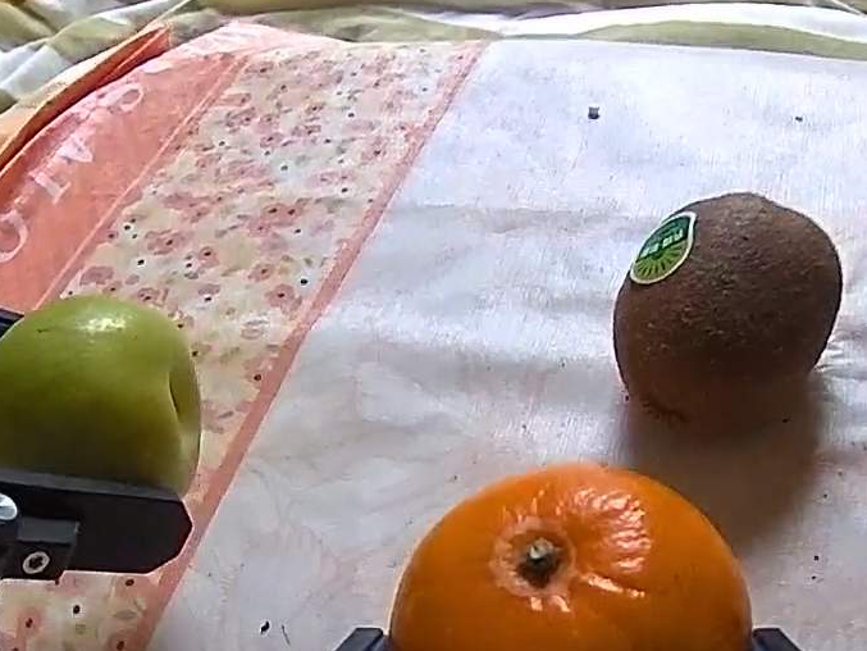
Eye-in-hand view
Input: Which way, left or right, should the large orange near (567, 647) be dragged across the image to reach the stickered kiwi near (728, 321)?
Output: right
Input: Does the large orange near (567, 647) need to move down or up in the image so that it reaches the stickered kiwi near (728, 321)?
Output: up
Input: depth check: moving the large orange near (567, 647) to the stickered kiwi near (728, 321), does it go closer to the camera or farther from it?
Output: farther
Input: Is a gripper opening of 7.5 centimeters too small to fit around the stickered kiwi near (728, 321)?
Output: no
